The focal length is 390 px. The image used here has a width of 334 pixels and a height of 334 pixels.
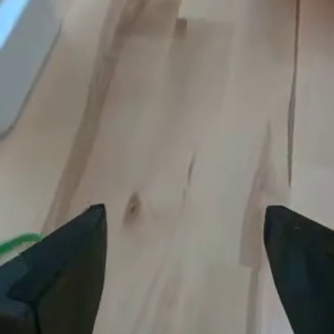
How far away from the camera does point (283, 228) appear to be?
0.094m

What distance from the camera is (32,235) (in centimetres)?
21.8

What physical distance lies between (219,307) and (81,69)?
18.0 cm

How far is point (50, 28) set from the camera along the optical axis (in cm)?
27.7

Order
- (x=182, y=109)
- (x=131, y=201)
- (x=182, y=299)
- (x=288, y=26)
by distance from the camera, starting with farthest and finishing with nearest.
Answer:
(x=288, y=26), (x=182, y=109), (x=131, y=201), (x=182, y=299)

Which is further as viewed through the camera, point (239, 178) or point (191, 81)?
point (191, 81)

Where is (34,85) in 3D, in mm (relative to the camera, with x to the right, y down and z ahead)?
(-93, -57, 270)

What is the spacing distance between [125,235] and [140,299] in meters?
0.035

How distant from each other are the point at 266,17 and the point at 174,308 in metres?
0.210

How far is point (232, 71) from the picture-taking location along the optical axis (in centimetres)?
26.3

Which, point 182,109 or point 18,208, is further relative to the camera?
point 182,109

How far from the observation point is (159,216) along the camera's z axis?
0.218m

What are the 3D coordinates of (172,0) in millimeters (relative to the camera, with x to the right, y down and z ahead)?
(3, -129, 301)

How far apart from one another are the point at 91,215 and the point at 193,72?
0.615 ft

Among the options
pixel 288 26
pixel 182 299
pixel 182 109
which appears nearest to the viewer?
pixel 182 299

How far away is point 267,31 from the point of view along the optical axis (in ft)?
0.910

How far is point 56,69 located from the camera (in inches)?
10.84

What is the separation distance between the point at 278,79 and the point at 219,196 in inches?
3.63

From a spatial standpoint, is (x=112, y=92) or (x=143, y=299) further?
(x=112, y=92)

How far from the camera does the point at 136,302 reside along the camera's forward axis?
19.7 centimetres

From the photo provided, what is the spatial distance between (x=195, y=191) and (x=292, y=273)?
133 millimetres

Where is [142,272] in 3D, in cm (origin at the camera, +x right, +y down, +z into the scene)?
(-1.3, 5.4, 20.4)

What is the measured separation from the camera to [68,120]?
25.3 cm
